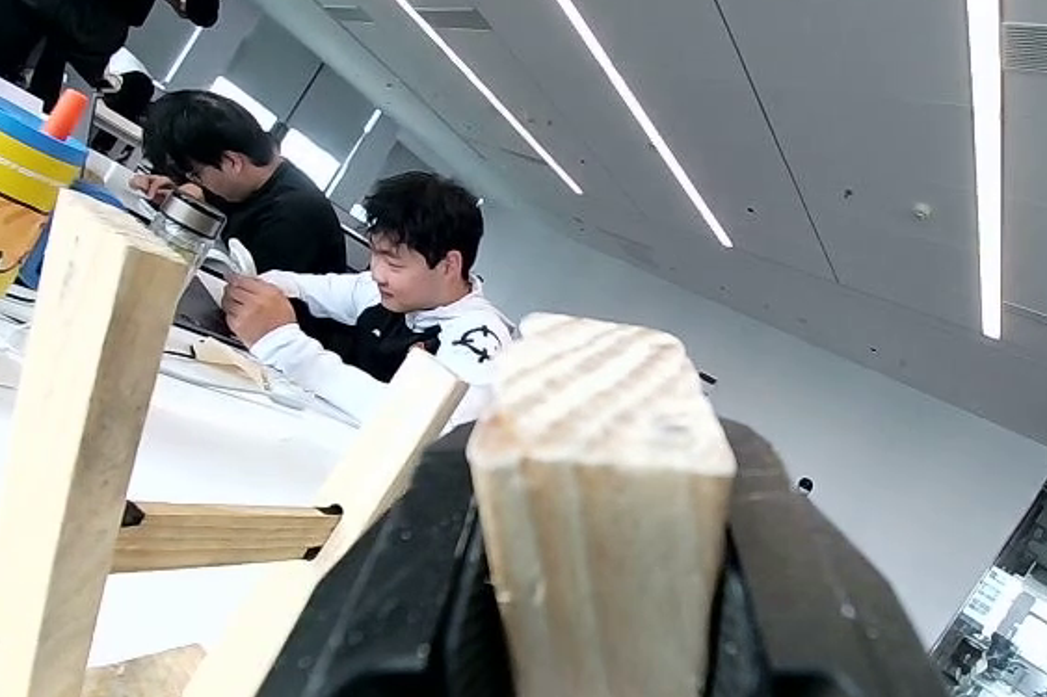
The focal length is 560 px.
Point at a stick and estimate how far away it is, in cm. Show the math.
Position in the image: (603, 463)
Edge pixels: (488, 552), (722, 552)
Span in pixels = 722 − 488 = 234 px
True span ≈ 2.5 cm
Distance from the camera = focal length × true span / span in pixels = 560 × 2.5 / 234 = 6.0 cm
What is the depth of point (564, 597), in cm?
6.2
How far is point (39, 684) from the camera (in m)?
0.18
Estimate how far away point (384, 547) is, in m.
0.06
